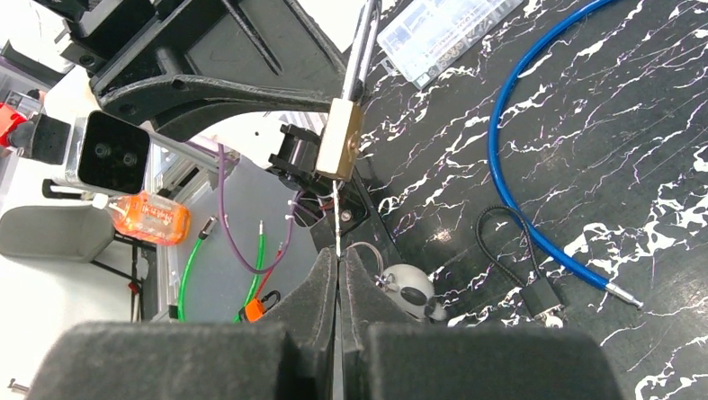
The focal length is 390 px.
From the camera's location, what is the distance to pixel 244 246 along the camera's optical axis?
0.77 m

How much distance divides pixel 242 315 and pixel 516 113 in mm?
539

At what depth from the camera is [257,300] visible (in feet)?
2.20

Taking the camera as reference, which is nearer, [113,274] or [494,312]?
[494,312]

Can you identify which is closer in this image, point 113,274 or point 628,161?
point 628,161

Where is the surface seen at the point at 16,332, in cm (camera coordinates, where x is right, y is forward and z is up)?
(-171.7, 191.1, -67.3)

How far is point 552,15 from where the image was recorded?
0.54m

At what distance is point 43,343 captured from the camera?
6.496 feet

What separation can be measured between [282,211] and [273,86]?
581mm

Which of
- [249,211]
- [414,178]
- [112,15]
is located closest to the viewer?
[112,15]

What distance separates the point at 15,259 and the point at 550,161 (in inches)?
104.49

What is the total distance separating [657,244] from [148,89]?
0.44 m

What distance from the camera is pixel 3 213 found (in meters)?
2.14

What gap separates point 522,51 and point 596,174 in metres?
0.21

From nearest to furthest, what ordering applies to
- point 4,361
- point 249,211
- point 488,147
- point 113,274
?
point 488,147 → point 249,211 → point 4,361 → point 113,274

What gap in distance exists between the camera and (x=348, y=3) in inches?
30.31

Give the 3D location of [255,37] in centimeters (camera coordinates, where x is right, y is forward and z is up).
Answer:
(-4.2, 16.5, 6.9)

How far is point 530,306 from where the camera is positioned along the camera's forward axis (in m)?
0.41

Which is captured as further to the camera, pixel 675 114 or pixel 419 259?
pixel 419 259

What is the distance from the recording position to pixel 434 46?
0.61 meters

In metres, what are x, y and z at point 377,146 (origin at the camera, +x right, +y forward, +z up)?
(0.038, 0.647, 0.087)

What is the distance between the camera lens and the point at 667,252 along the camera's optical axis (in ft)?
1.21

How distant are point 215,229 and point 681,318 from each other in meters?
0.78
